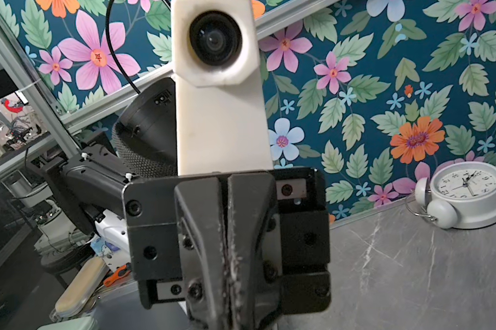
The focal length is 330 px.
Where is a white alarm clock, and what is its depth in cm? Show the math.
Pixel: (465, 197)
Opposite edges: (451, 164), (472, 228)
Size in pixels = √((472 − 451)² + (228 − 164)²) = 67 px
Actual size ≈ 11.6 cm
Distance = focal length × actual size / size in pixels = 330 × 11.6 / 67 = 57.1 cm
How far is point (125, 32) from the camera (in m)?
0.588
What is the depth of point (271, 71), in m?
0.619
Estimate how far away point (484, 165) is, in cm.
56.7
